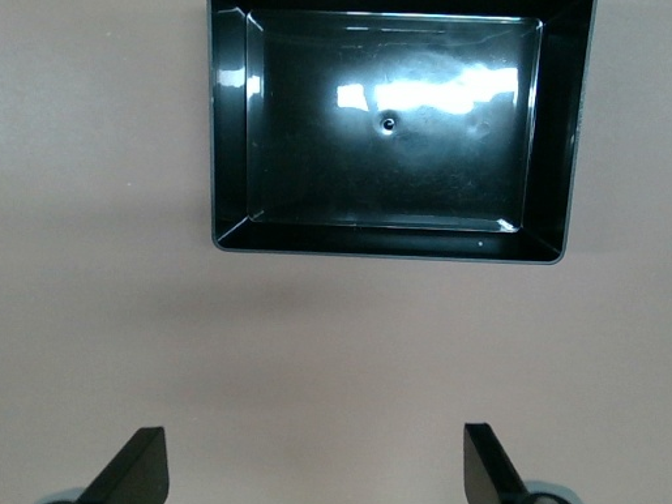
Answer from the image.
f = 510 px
**Question:** Would you say the box at column 226, row 105 sits under 0.8 m away from the camera? Yes or no?
**Answer:** Yes

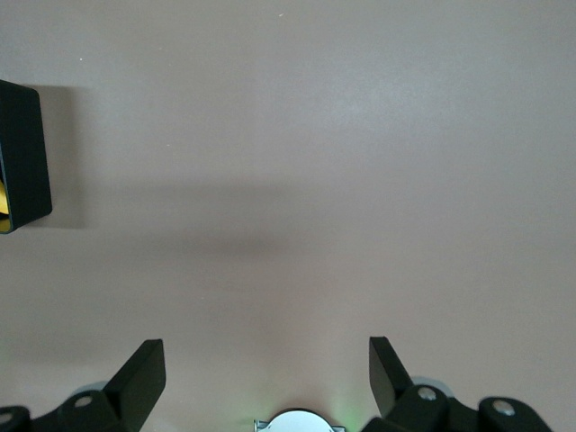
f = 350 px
**Question:** Would you say the box at column 23, row 153 sits under 0.3 m away from the camera? Yes or no?
**Answer:** No

